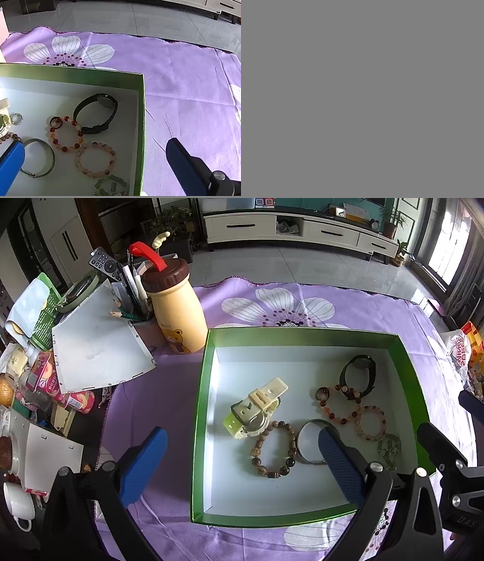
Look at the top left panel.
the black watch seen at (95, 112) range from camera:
27.7 cm
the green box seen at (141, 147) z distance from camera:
17.8 cm
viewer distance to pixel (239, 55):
128.7 cm
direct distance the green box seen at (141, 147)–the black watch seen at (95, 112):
12.1 cm
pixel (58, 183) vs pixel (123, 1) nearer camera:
Pixel (58, 183)
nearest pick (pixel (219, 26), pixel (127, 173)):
Pixel (127, 173)
